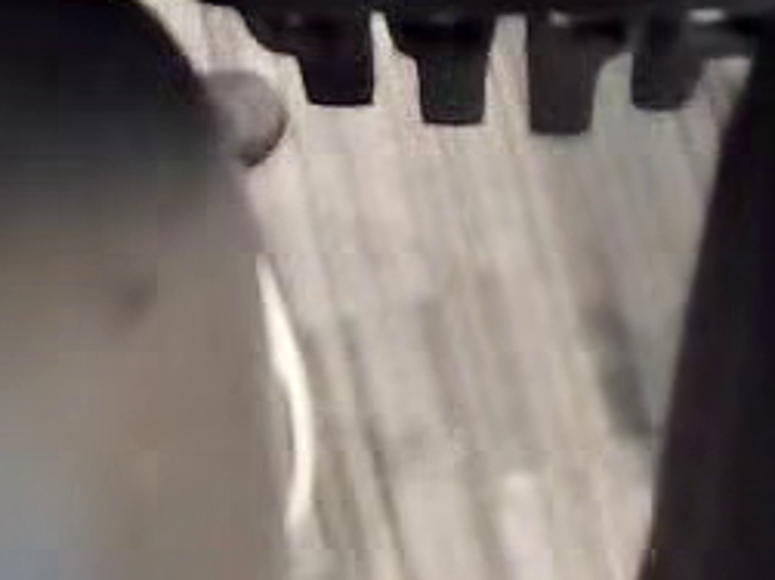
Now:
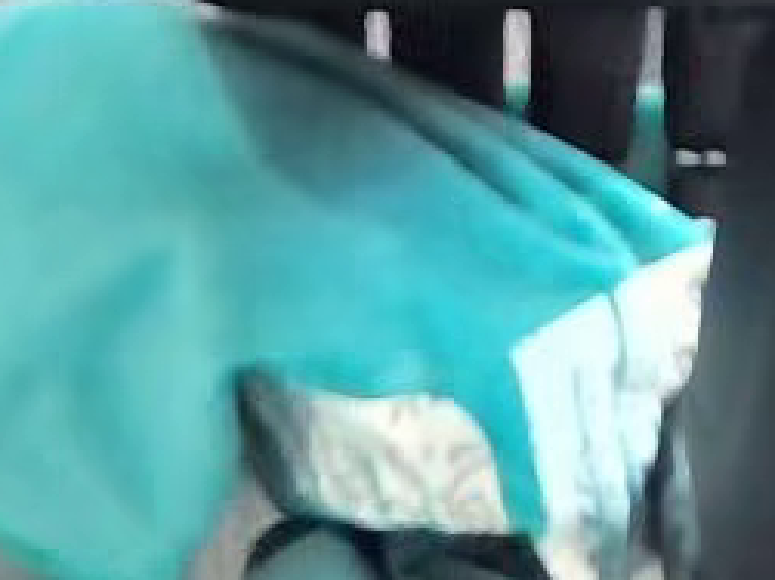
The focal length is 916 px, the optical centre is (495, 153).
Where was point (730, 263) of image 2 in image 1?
on the gripper
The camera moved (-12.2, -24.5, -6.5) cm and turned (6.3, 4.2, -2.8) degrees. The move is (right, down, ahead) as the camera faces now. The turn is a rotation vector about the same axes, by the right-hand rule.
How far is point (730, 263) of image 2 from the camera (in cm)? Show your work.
Same point in image 1: it moves with the camera, so can't triangulate
Estimated depth ≈ 6.4 cm
